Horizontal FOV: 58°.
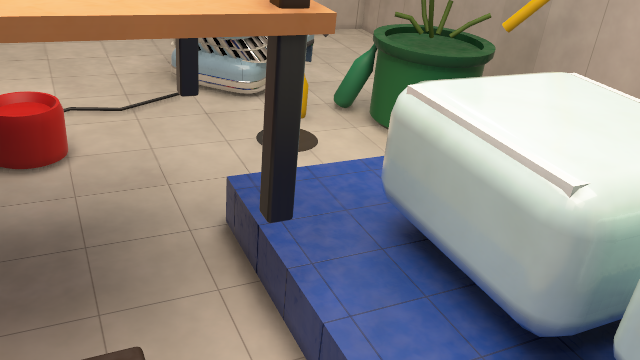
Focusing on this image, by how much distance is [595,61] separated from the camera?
2539mm

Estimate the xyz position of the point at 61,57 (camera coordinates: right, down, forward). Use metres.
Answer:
(-1.382, -0.655, 3.099)

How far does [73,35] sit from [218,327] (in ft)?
2.750

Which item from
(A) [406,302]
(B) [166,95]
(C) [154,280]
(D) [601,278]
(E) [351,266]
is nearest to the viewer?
(D) [601,278]

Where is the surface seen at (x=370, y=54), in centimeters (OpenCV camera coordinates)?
(23.3, -57.8, 267.0)

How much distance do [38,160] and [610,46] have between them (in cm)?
230.9

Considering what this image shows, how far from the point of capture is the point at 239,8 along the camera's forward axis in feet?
3.019

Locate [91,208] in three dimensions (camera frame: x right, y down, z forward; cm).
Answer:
(-72.2, 9.0, 183.2)

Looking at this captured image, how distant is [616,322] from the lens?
132.1cm

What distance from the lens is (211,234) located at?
1.765 metres

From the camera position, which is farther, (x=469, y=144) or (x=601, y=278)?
(x=469, y=144)

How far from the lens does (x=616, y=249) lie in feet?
3.310

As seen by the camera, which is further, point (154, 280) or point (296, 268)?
point (154, 280)

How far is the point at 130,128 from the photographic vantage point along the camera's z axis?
93.95 inches

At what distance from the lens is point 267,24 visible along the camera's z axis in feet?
3.000

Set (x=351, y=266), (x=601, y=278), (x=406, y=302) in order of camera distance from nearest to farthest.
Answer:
(x=601, y=278), (x=406, y=302), (x=351, y=266)

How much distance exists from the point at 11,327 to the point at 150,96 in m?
1.552

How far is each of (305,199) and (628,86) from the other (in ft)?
5.173

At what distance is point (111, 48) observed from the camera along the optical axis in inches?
130.67

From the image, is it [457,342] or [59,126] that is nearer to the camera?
[457,342]

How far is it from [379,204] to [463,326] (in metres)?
0.520

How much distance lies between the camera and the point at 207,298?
4.944 ft

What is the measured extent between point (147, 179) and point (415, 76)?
3.825 ft
